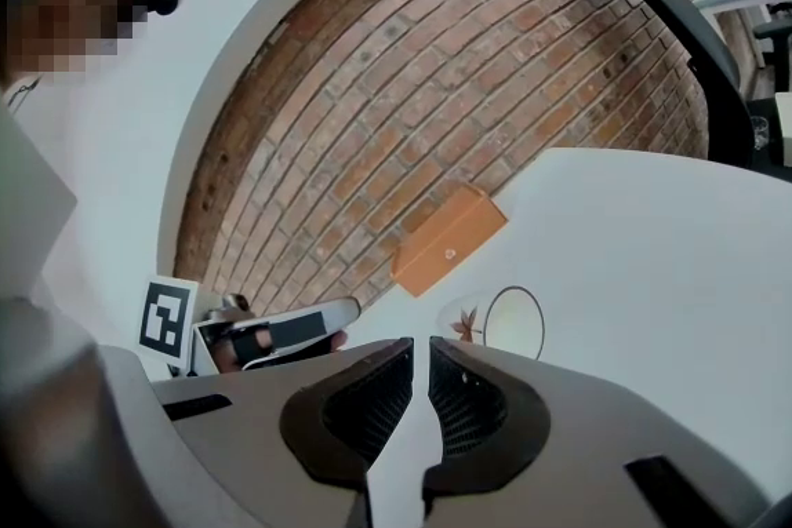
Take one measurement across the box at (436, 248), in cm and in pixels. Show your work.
True span: about 23.7 cm
Edges: (400, 283), (489, 199)
Apparent span = sqrt((489 - 400)^2 + (283 - 199)^2) = 122 px
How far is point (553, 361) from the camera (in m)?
0.15
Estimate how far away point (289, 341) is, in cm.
12.8
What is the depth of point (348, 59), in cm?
38.0
